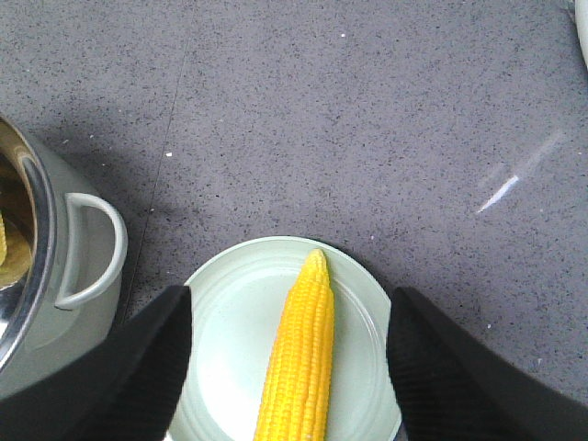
Q1. Tell me: point x=242, y=132 or point x=167, y=360, which is nearer the camera?
A1. point x=167, y=360

Q2. Depth reading at point x=385, y=366? Answer in cm.
A2. 36.0cm

Q3. is point x=186, y=53 behind point x=93, y=344 depth-wise
A3. yes

